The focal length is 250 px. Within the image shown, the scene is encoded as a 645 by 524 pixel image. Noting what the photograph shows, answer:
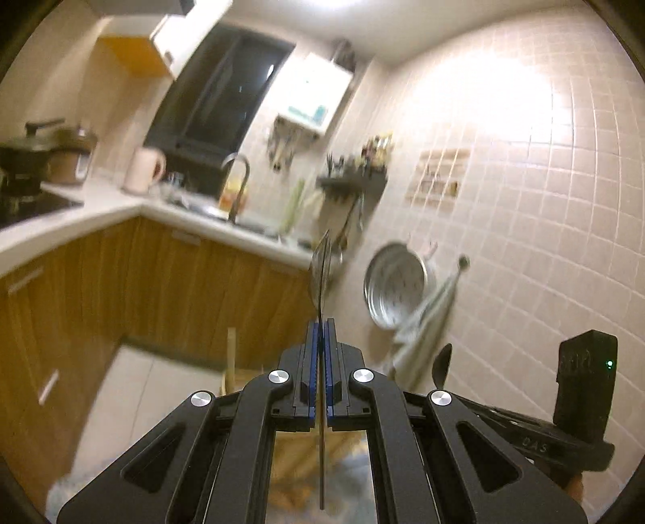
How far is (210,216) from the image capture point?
1.25m

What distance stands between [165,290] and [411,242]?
112.4 centimetres

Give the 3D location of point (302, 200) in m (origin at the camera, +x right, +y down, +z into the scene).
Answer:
(-0.137, -0.455, 1.642)

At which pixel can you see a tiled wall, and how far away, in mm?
[524, 201], 467 mm

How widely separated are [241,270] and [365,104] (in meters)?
1.38

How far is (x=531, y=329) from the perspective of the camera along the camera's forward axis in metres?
0.39

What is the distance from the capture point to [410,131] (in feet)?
3.37

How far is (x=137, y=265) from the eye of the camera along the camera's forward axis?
946mm

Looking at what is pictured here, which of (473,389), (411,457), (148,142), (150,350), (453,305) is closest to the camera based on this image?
(411,457)

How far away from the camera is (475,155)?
64.9 cm

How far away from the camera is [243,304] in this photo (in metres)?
1.19

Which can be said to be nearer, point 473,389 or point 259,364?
point 473,389

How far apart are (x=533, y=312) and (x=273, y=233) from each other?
1.36m

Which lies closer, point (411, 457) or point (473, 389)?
point (411, 457)

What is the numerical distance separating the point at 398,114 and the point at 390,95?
0.31m

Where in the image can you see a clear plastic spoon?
[321,270]

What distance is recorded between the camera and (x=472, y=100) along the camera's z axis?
67.3cm

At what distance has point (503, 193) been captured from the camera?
21.01 inches

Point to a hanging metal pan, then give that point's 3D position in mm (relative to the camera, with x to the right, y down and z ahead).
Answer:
(395, 290), at (258, 84, 854)

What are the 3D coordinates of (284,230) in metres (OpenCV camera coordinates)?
(-0.262, -0.250, 1.651)
